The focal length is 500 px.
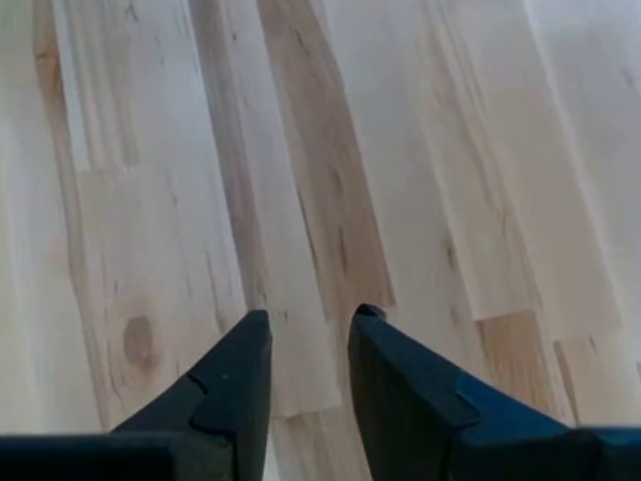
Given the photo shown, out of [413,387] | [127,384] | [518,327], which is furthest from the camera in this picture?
[518,327]

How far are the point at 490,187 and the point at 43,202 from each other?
279mm

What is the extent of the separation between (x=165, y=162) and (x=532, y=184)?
0.23m

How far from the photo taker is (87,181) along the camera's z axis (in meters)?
0.29

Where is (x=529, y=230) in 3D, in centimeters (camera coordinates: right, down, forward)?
(13.0, -0.6, 32.9)

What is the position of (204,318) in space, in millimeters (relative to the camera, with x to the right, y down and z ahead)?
(-69, 46, 289)

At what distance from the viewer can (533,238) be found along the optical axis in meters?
0.33

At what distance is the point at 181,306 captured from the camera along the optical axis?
289 mm

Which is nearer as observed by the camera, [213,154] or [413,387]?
[413,387]

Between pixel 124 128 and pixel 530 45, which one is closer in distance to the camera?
pixel 124 128

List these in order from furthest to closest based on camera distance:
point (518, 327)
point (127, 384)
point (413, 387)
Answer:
1. point (518, 327)
2. point (127, 384)
3. point (413, 387)

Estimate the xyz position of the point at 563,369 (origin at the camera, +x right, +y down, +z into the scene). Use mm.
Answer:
(145, 78, 315)

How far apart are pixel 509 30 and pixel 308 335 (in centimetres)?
24.7

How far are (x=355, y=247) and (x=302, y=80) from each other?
0.11 metres

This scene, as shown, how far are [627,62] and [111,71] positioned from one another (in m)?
0.35

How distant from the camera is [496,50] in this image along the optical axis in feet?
1.15

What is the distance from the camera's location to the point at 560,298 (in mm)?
323

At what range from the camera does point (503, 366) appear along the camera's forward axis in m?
0.31

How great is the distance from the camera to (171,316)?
11.28 inches

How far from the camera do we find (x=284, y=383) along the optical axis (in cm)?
28.9

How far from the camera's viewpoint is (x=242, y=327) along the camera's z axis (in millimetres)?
91

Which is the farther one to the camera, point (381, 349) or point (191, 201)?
point (191, 201)

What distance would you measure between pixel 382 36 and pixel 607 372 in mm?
254
